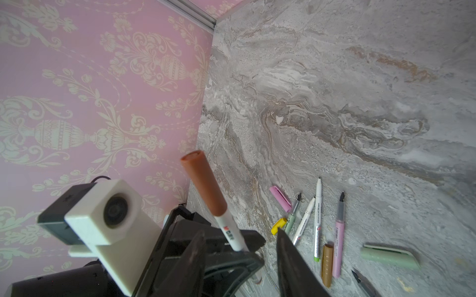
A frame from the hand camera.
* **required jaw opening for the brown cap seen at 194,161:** 0.4 inches
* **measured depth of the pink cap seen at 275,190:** 13.9 inches
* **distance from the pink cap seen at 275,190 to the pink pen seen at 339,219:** 4.9 inches
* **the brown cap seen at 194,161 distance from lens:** 3.1 inches
